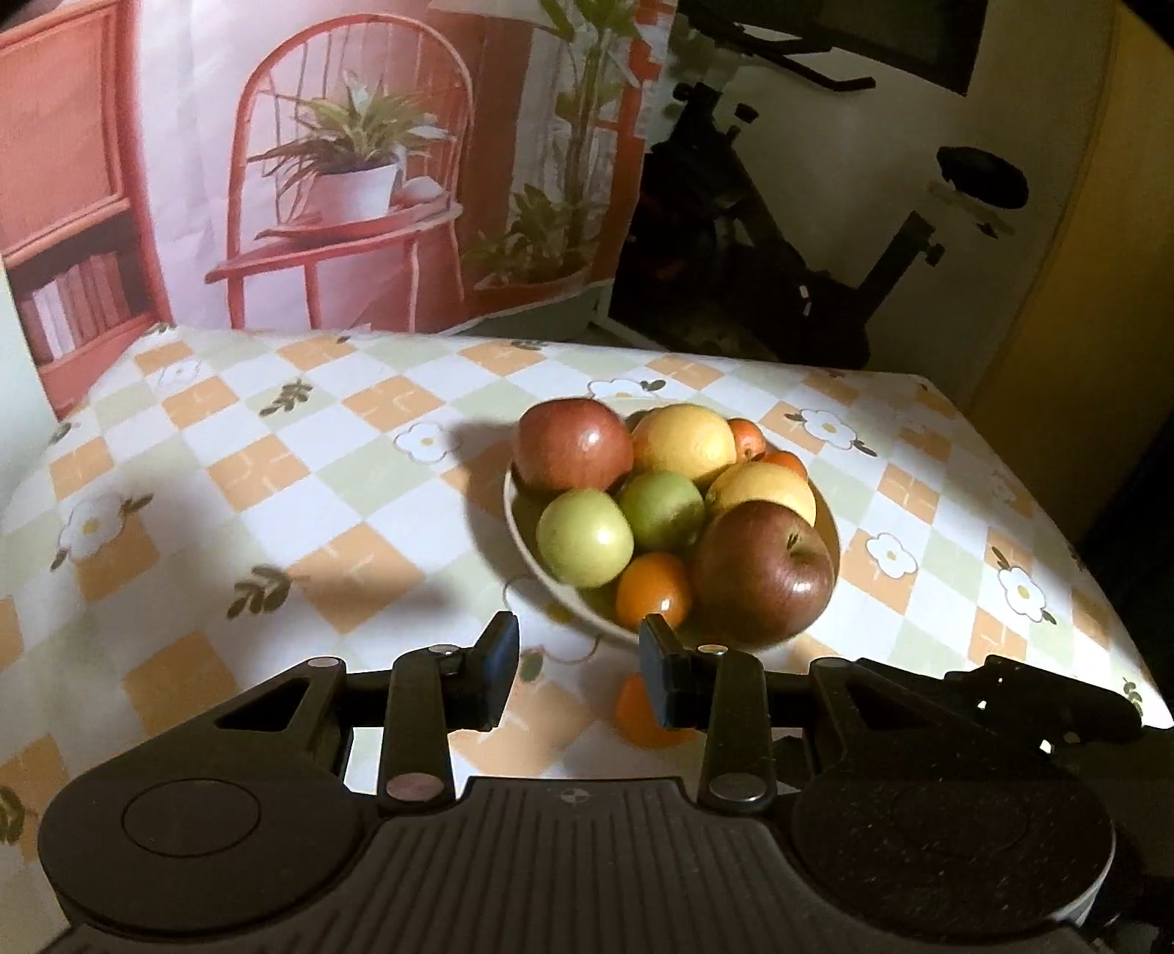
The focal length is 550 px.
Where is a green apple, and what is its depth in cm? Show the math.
Location: (585, 534)
Edge pixels: (559, 496), (609, 581)
Size in pixels = sqrt((609 - 559)^2 + (581 - 496)^2) = 99 px
Physical size: about 4.7 cm
Distance = focal length * physical size / size in pixels = 550 * 4.7 / 99 = 26.1 cm
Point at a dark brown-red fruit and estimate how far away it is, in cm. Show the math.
Location: (569, 442)
Edge pixels: (512, 447), (631, 442)
Size in pixels = sqrt((631 - 512)^2 + (447 - 442)^2) = 119 px
Physical size: about 6.4 cm
Distance = focal length * physical size / size in pixels = 550 * 6.4 / 119 = 29.6 cm
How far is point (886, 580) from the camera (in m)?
0.32
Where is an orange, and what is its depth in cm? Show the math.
Location: (654, 584)
Edge pixels: (616, 594), (690, 587)
Size in pixels = sqrt((690 - 616)^2 + (594 - 587)^2) = 74 px
Physical size: about 3.5 cm
Distance = focal length * physical size / size in pixels = 550 * 3.5 / 74 = 26.0 cm
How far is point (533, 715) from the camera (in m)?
0.23
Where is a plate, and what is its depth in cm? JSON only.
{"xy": [588, 607], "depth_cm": 25.8}
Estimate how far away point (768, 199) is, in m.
1.27
